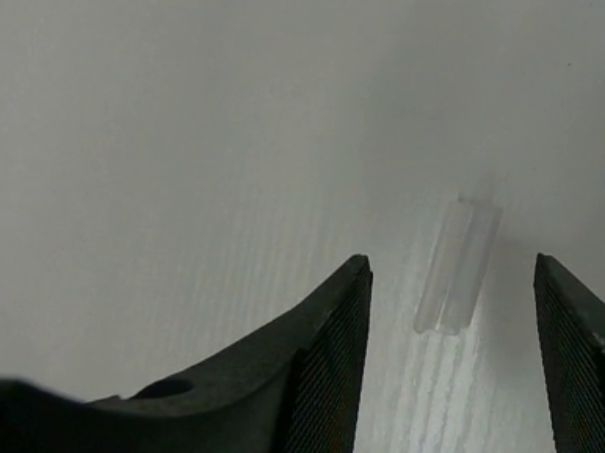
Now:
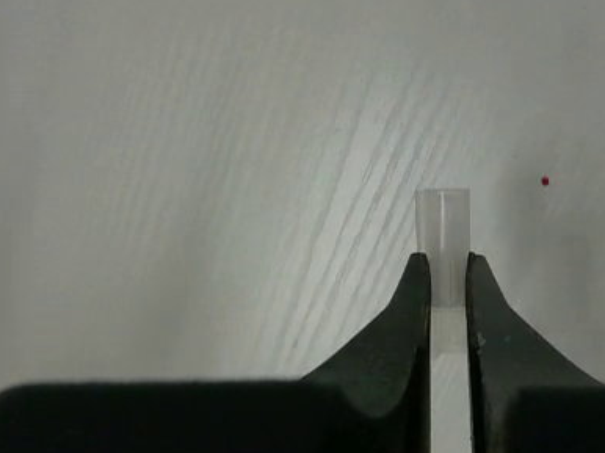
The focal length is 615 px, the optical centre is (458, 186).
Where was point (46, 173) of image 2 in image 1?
out of view
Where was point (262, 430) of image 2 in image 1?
on the gripper
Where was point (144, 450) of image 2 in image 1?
on the gripper
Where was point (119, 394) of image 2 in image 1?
on the gripper
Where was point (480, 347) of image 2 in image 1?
on the gripper
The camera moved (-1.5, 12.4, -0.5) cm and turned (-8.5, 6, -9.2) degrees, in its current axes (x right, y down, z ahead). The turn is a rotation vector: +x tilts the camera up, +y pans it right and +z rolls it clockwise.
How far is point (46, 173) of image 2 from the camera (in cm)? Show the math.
Match in image 1: out of view, so can't triangulate
Estimated depth ≈ 23.3 cm
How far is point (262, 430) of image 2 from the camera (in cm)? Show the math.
Match in image 1: it moves with the camera, so can't triangulate
Estimated depth ≈ 3.4 cm
